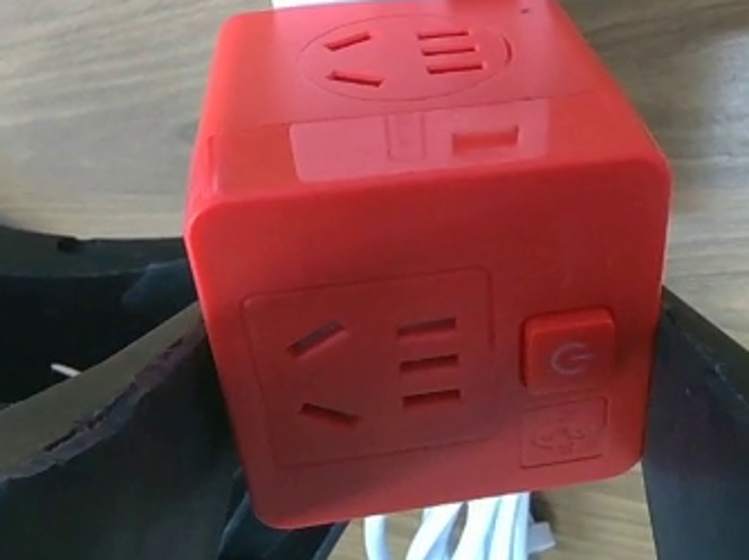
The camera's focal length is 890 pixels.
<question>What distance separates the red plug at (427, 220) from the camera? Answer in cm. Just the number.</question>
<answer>10.8</answer>
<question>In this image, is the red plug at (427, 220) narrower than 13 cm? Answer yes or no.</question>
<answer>yes</answer>
